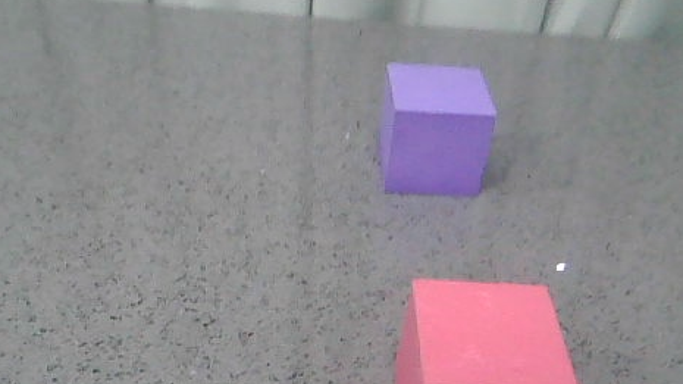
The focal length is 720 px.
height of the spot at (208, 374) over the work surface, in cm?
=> 0.0 centimetres
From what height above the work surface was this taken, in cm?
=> 26.4 centimetres
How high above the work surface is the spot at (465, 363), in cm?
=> 5.9 centimetres
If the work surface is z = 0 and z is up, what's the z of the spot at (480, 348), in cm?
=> 6.0 centimetres
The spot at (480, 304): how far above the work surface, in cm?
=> 6.0 centimetres
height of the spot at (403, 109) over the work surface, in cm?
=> 5.9 centimetres
